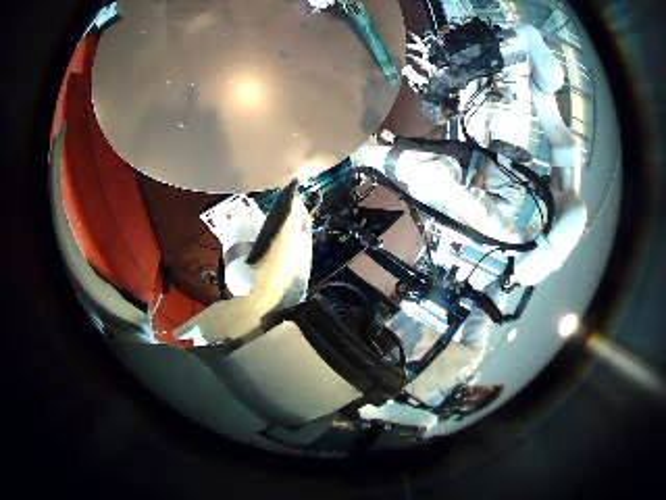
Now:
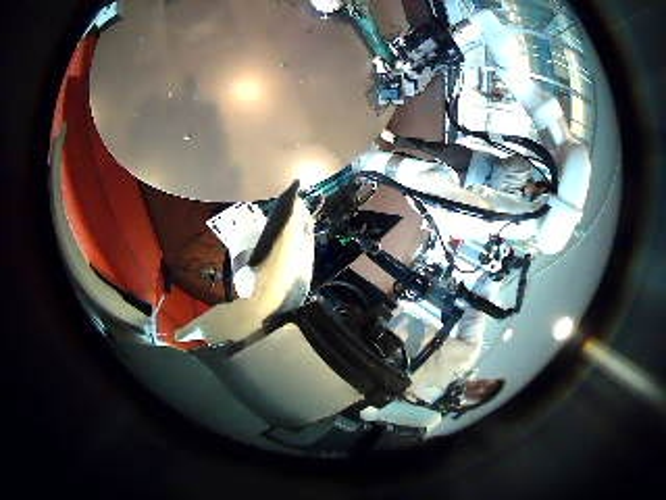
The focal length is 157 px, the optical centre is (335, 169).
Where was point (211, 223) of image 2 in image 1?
[205, 217]
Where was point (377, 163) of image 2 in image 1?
[377, 157]
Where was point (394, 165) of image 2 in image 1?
[394, 157]
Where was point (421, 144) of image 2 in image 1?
[422, 142]
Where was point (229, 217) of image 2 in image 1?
[224, 211]
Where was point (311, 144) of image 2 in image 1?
[308, 140]
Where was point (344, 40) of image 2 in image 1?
[338, 34]
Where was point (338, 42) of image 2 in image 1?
[333, 38]
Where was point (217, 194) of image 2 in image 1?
[214, 186]
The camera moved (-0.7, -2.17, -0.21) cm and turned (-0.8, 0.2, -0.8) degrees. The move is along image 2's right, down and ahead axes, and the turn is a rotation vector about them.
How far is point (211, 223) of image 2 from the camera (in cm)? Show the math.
Same point in image 1: (205, 217)
Lens distortion: too large to triangulate
Estimated depth: about 29.9 cm
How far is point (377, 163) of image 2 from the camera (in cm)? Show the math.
Same point in image 1: (377, 157)
Lens distortion: small
Without the rotation = (377, 157) rotated by (0.8, -0.2, 0.8) degrees = (377, 155)
Shift in y = 155 - 163 = -8 px, too small to triangulate
Estimated depth: about 47.1 cm
